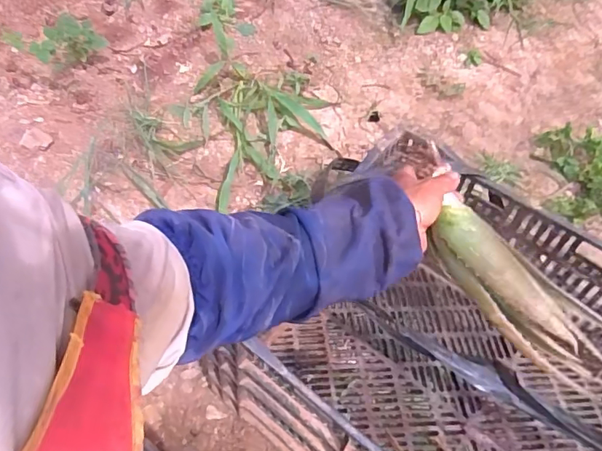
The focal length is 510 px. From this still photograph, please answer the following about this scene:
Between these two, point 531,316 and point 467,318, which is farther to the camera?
point 467,318

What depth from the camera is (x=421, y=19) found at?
1.127 meters

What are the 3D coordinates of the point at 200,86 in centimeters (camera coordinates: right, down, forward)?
(-21.0, -29.1, 105.2)

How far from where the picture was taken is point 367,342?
2.218ft

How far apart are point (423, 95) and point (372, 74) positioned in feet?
0.379

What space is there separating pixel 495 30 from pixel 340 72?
1.171 feet

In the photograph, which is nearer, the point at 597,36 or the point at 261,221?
the point at 261,221

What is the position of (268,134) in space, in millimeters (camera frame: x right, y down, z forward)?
(-63, -175, 971)

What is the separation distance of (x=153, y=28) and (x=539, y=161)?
89.8 centimetres

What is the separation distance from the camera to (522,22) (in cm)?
112.1

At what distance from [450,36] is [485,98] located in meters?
0.213

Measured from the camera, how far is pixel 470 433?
2.027ft

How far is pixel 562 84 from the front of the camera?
0.997m

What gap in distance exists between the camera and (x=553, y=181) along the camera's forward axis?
860 millimetres

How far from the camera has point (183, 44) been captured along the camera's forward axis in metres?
1.165

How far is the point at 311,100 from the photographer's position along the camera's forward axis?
0.977m

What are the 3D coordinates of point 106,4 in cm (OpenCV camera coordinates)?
(-48.5, -55.2, 124.9)

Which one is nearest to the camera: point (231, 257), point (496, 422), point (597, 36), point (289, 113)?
point (231, 257)

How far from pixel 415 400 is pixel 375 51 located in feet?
2.409

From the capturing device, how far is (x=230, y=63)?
1062 millimetres

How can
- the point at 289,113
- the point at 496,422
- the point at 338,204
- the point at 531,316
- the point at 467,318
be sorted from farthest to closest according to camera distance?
1. the point at 289,113
2. the point at 467,318
3. the point at 496,422
4. the point at 531,316
5. the point at 338,204

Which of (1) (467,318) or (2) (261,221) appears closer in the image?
(2) (261,221)

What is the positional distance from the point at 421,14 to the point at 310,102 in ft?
1.159
